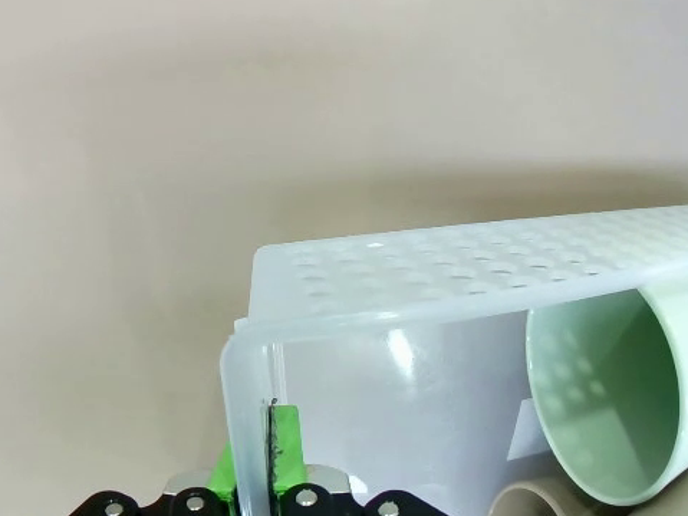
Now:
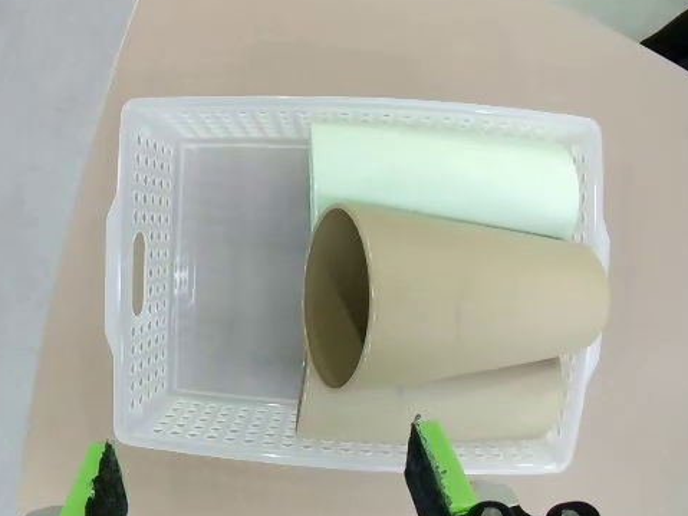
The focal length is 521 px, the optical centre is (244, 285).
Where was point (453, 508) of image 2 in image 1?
on the gripper
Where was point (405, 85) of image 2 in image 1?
[19, 156]
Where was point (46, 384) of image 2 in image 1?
out of view
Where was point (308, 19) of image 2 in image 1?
out of view
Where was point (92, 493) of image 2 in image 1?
on the gripper
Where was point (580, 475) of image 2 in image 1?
out of view
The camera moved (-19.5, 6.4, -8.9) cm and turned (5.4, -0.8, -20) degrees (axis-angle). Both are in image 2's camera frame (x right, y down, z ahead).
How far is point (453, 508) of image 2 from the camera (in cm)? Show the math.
Same point in image 1: it moves with the camera, so can't triangulate
Depth ≈ 10.4 cm
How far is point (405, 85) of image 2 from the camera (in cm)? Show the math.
Same point in image 1: (19, 156)
Lens distortion: too large to triangulate
Depth ≈ 33.3 cm
